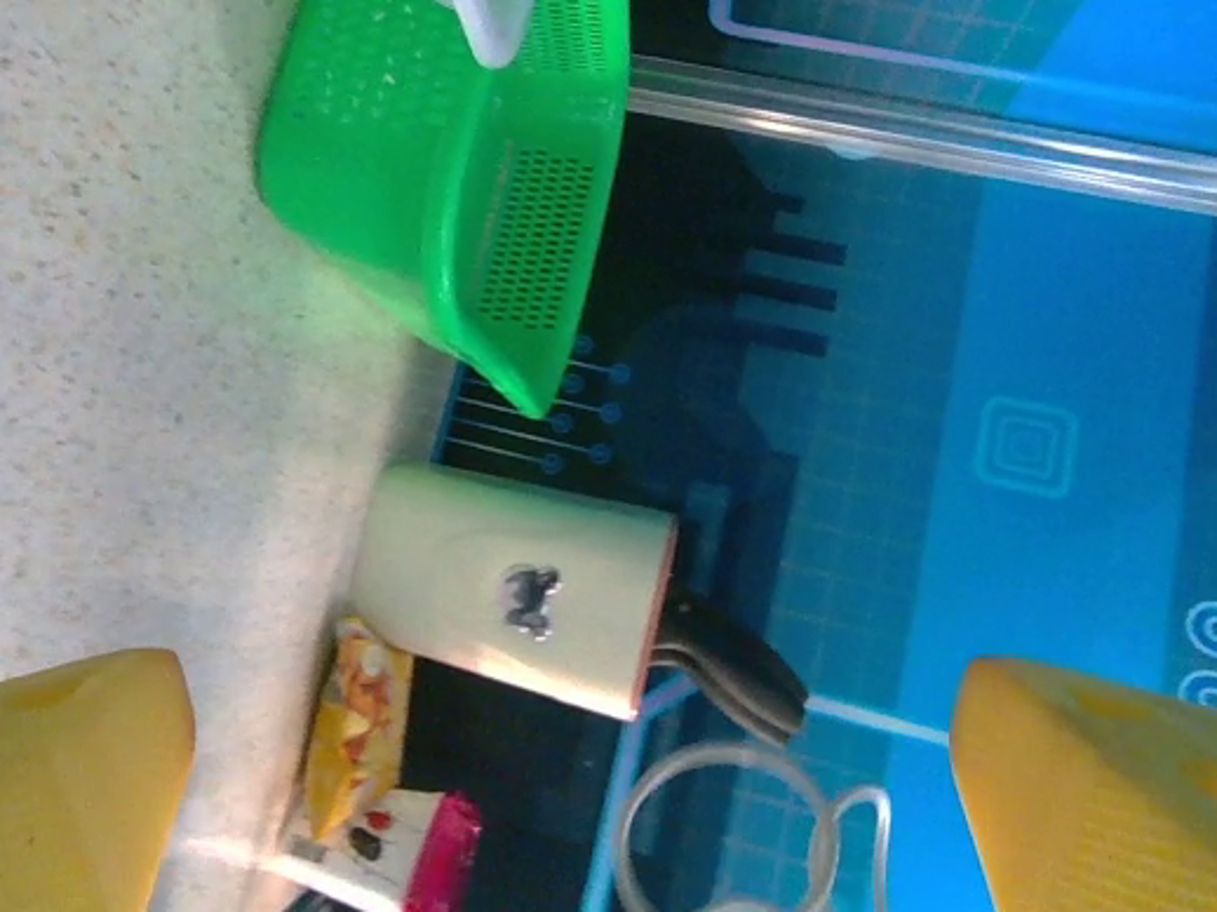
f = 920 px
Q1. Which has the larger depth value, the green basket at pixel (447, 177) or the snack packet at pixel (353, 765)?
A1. the snack packet

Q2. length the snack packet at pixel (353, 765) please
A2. about 4.5 in

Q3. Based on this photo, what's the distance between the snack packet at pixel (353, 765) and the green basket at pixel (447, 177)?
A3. about 16.2 in

